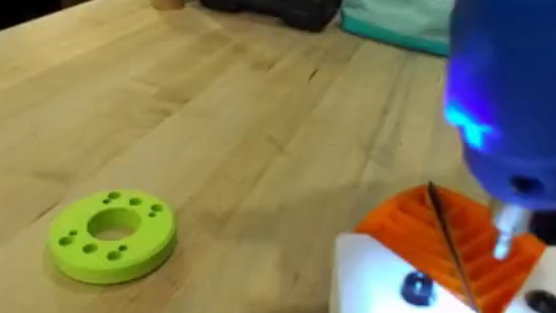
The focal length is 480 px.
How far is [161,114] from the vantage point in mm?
525

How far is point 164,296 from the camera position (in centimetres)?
33.2

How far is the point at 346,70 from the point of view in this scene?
2.183 ft

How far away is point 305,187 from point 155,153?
0.148 metres

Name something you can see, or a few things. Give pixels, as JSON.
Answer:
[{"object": "lime-green ring", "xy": [111, 235]}]

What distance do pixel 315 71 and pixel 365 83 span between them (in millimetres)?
69

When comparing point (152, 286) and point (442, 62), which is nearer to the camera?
point (152, 286)

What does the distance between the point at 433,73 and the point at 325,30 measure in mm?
198

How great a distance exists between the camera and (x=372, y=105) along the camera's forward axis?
0.588 metres

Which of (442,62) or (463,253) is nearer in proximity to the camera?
(463,253)

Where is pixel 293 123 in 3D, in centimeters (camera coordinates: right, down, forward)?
(1.8, -3.6, 53.6)

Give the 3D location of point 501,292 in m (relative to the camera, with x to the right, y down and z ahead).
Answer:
(0.048, 0.029, 0.098)

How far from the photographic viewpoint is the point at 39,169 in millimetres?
431

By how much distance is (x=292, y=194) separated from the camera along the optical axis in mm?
434

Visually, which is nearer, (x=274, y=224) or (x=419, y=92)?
(x=274, y=224)

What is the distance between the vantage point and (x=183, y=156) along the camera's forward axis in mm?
467

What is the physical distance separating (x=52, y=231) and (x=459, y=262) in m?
0.312

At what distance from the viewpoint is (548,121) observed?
104 millimetres
